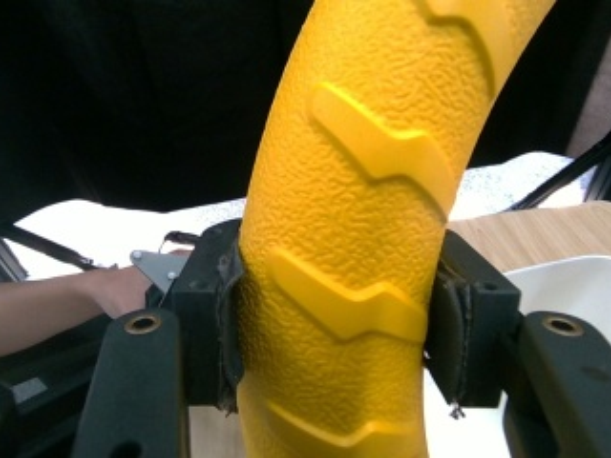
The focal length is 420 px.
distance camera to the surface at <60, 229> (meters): 1.4
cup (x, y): not visible
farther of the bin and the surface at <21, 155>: surface at <21, 155>
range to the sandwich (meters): no sandwich visible
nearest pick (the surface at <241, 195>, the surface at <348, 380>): surface at <348, 380>
